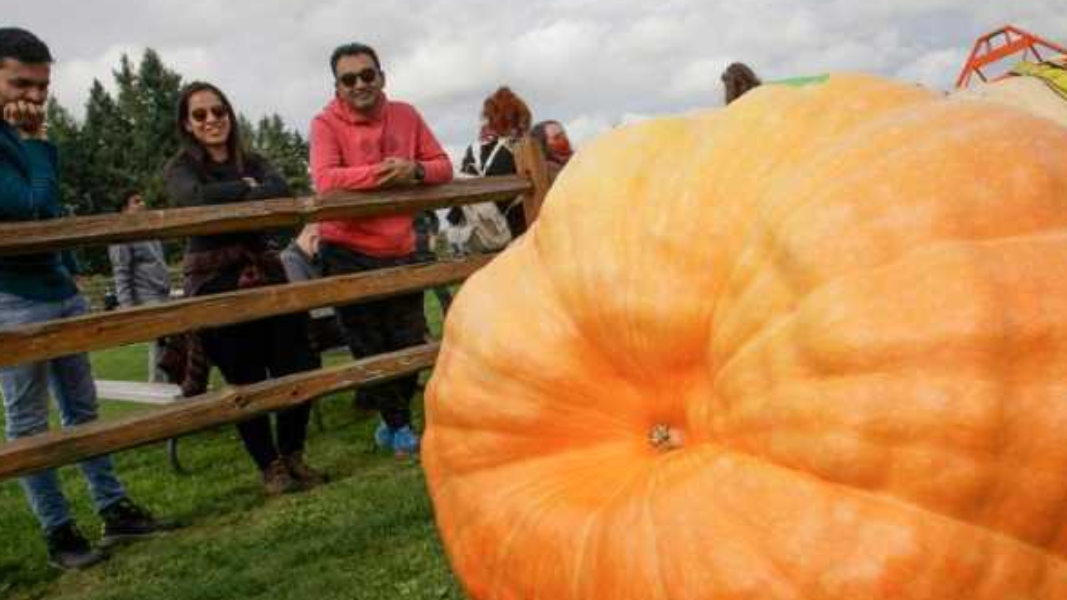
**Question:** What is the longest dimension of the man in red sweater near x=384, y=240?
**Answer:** 5.7 ft

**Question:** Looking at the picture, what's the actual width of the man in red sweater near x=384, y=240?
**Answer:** 1.9 ft

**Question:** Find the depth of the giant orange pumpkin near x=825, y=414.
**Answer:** 5.0 ft

